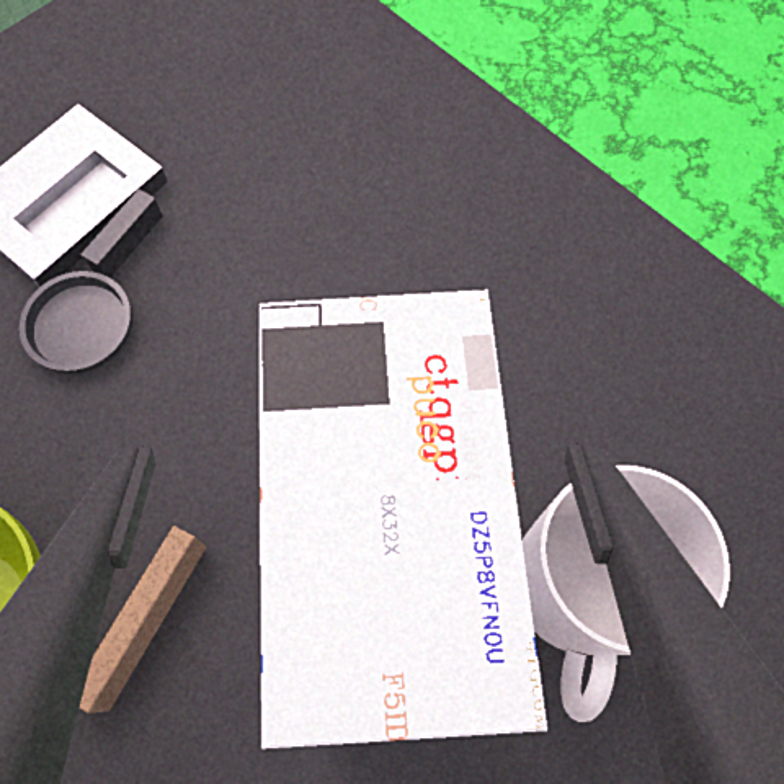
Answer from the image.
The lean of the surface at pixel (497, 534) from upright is 90°.
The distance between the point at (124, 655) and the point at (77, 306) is 23.1 cm.
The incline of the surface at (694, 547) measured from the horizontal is 89°.
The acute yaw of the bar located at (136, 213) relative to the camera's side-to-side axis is 59°.
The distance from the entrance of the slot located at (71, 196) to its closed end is 1.4 cm.
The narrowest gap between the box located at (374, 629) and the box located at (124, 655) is 6.3 cm.
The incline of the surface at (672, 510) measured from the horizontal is 89°.
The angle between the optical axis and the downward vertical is 21°.
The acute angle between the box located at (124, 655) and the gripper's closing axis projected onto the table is 62°.
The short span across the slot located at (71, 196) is 3.6 cm.
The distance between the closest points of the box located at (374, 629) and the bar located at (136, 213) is 19.5 cm.
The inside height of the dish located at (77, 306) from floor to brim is 0.9 cm.
